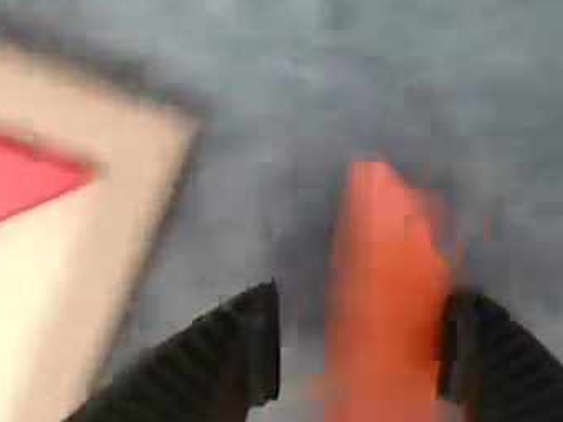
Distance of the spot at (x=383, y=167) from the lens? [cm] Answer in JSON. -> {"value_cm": 11.2}
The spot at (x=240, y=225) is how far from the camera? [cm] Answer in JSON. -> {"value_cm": 11.7}
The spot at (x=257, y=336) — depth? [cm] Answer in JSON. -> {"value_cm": 10.9}
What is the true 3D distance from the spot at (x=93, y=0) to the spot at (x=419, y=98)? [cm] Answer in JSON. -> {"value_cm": 4.8}
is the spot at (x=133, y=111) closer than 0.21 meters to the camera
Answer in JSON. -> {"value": true}
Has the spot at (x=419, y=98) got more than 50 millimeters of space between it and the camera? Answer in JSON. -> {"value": true}
